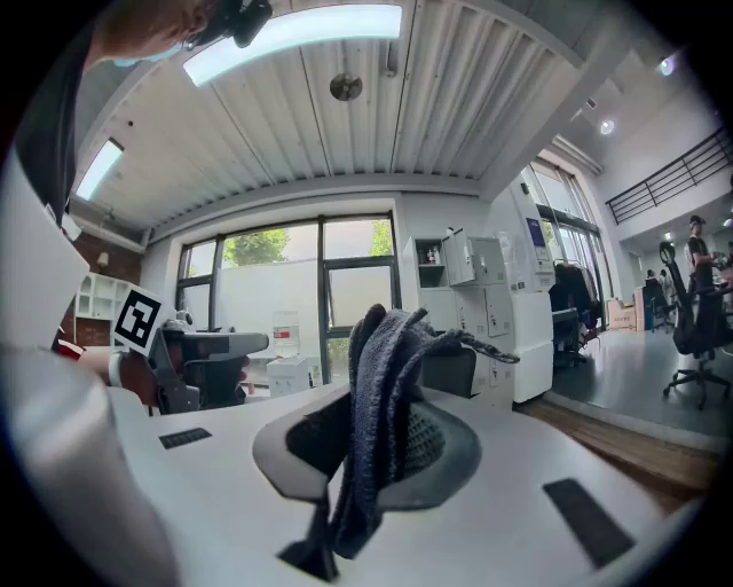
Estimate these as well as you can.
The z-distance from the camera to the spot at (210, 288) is 208.9 centimeters.
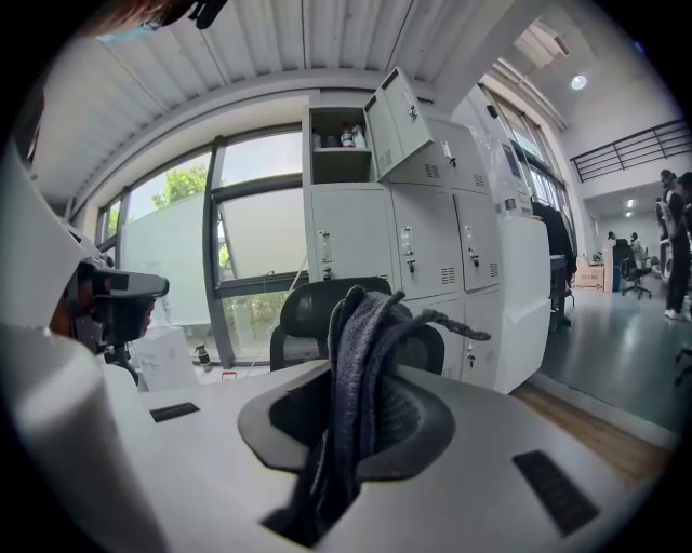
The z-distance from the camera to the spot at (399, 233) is 58.5 centimeters.
